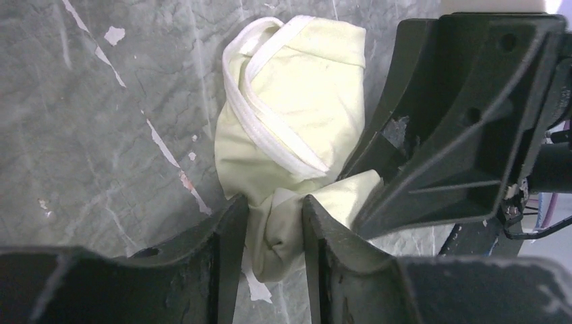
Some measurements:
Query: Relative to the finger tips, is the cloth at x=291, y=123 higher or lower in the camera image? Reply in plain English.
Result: The cloth at x=291, y=123 is higher in the camera image.
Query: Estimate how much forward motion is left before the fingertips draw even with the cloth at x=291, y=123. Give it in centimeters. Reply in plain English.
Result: The cloth at x=291, y=123: 4.0 cm.
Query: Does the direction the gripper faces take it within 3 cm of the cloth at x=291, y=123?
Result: Yes
